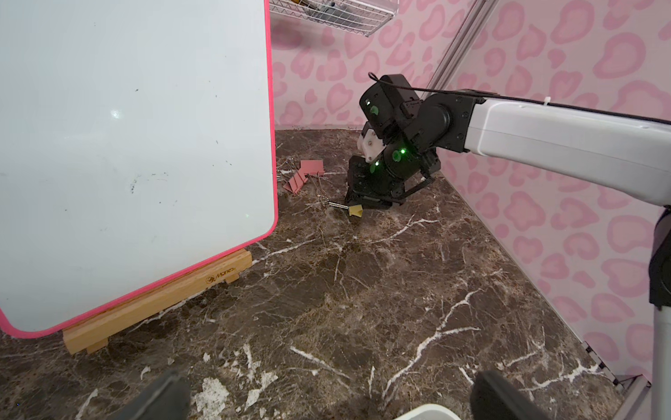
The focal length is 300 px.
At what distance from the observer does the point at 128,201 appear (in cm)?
27.7

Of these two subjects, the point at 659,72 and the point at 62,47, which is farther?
the point at 659,72

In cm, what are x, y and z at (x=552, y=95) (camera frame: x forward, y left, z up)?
(63.5, -44.9, 22.2)

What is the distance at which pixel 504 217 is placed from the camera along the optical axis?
0.756 meters

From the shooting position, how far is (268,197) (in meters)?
0.391

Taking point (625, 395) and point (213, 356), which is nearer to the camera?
point (213, 356)

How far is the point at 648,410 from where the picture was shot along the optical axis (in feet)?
1.739

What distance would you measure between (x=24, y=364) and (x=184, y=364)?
14.4 centimetres

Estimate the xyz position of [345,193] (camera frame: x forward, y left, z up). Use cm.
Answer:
(60.4, -1.8, 3.0)

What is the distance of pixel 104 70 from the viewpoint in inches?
9.22

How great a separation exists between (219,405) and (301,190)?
1.128 ft

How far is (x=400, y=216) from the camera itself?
24.39 inches

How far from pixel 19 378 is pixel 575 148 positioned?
1.826 ft

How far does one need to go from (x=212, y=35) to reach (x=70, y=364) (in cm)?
33.7

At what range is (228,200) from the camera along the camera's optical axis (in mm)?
350

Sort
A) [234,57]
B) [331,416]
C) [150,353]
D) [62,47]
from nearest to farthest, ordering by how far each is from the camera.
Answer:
[62,47] < [234,57] < [150,353] < [331,416]

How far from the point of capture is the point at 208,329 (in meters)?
0.363

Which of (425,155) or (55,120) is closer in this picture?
(55,120)

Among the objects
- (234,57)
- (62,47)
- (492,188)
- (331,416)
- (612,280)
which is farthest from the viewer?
(492,188)

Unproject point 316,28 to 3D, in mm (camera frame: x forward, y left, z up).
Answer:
(584, 37, 326)

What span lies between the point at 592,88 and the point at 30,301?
864 mm

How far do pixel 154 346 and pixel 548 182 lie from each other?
777 mm

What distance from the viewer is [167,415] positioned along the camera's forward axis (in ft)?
0.261
